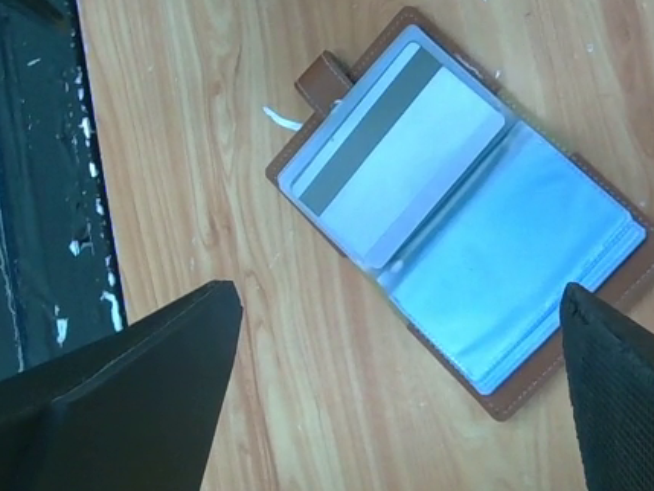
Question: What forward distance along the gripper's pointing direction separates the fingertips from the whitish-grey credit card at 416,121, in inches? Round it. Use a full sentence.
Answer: Only counting the approach direction, the whitish-grey credit card at 416,121 is forward of the fingertip plane by 5 inches.

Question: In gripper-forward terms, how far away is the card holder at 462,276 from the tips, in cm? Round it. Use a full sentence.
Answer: Looking down the gripper's axis, the fingertips are behind the card holder at 462,276 by 8 centimetres.

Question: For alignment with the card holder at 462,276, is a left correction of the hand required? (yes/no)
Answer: no

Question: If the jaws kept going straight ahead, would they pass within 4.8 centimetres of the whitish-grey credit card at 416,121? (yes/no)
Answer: no

